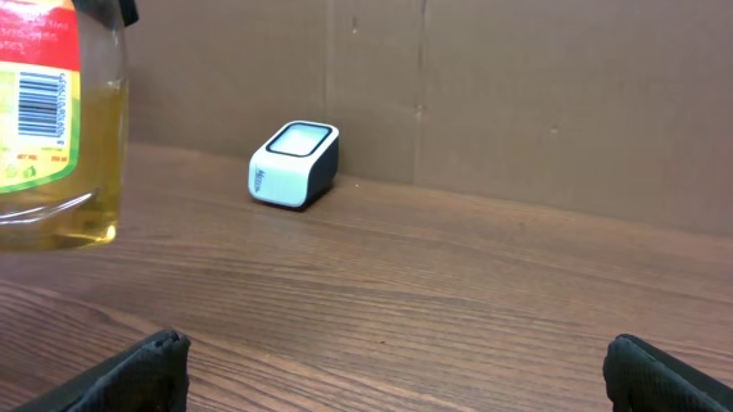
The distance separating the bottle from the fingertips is 0.20m.
